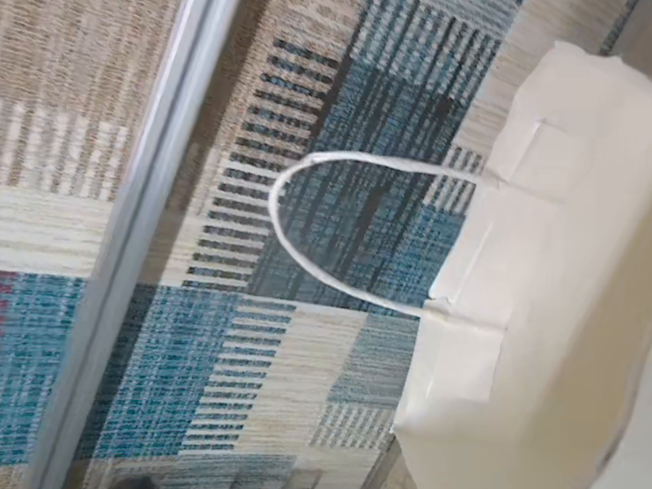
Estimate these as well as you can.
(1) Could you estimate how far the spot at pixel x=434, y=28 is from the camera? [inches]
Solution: Its depth is about 21 inches.
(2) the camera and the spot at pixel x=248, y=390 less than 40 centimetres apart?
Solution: no
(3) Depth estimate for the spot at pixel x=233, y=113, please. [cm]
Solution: 53 centimetres.
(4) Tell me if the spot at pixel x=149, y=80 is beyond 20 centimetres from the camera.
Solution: yes
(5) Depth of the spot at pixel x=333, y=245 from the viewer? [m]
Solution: Around 0.64 metres.
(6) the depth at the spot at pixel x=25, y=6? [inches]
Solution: It's about 17 inches away.
